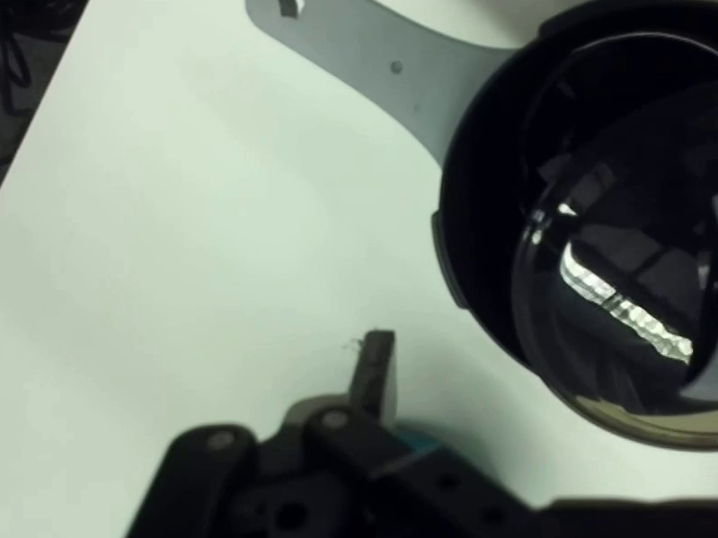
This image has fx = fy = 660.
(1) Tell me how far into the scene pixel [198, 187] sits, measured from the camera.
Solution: The camera is 32.1 cm from pixel [198, 187].
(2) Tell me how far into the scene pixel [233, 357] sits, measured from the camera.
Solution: The camera is 35.4 cm from pixel [233, 357].
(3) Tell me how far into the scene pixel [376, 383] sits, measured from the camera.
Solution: The camera is 13.1 cm from pixel [376, 383].
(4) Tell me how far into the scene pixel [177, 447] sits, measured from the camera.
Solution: The camera is 11.2 cm from pixel [177, 447].
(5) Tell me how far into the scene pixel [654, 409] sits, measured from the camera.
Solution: The camera is 16.9 cm from pixel [654, 409].
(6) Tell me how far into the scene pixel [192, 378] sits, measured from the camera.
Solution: The camera is 37.0 cm from pixel [192, 378].
